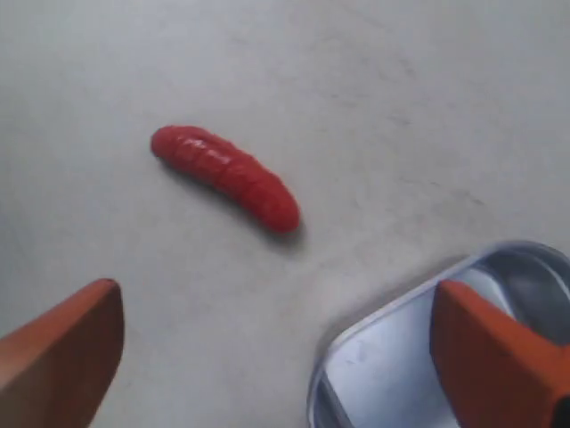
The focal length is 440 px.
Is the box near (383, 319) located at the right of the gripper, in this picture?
yes
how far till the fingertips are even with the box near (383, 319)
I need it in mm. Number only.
113
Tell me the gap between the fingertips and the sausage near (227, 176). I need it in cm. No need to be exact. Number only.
13
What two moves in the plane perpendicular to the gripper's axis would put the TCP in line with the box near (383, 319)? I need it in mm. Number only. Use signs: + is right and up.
[60, -86]
